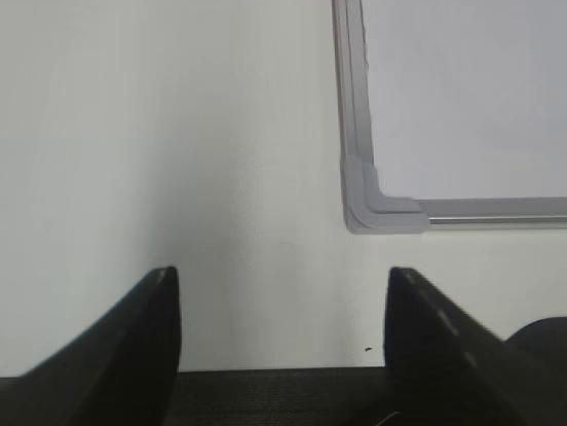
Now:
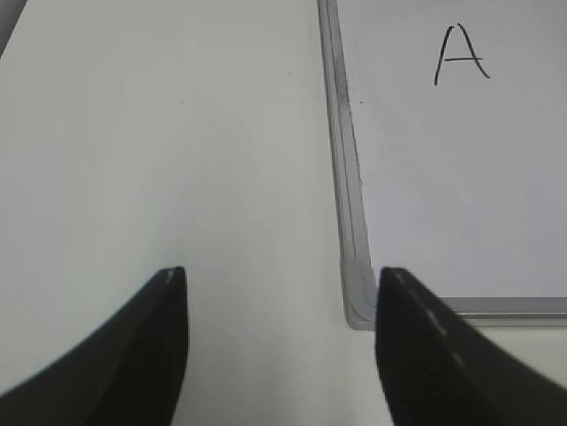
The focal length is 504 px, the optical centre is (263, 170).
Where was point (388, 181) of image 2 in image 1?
[399, 62]
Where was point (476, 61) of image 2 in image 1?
out of view
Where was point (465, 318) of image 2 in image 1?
[474, 219]
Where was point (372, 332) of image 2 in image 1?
[372, 237]
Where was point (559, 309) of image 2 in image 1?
out of view
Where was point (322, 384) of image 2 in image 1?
[318, 290]
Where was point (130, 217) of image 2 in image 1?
[104, 112]
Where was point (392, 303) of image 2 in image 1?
on the gripper
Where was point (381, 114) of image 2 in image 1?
out of view
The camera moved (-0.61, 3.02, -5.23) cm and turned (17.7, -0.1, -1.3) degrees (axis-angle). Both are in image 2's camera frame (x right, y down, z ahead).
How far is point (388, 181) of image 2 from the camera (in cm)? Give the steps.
Match in image 1: (399, 62)
Lens distortion: small
With the camera's turn undone = (399, 62) rotated by (-17.7, 0.1, 1.3) degrees = (398, 223)
Shift in y = 223 − 181 = 42 px
Pixels from centre = 223 − 170 = 53 px
Depth = (focal length × move down − pixels from centre × move ahead) / shift = (504 × 3.02 − 53 × (-5.23)) / 42 = (1522.08 − (-277.19)) / 42 = 1799.27 / 42 = 42.8 cm
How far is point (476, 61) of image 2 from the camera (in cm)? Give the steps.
Match in image 1: out of view, so can't triangulate
Depth by eye ≈ 50.3 cm
